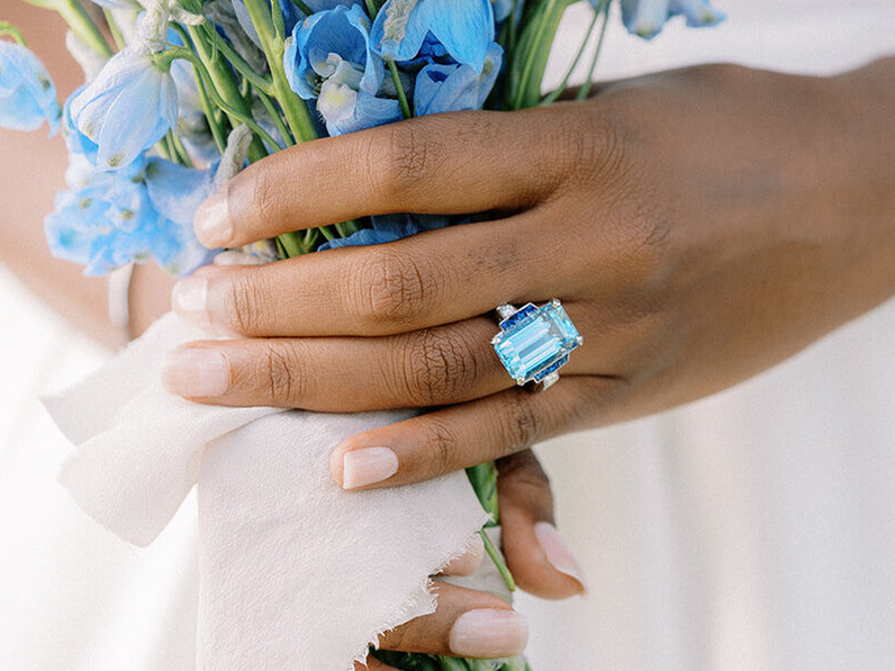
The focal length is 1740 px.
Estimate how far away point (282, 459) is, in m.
0.387
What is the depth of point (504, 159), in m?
0.382
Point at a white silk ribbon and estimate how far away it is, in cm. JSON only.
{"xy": [259, 540], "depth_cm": 38.2}
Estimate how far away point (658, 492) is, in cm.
53.3
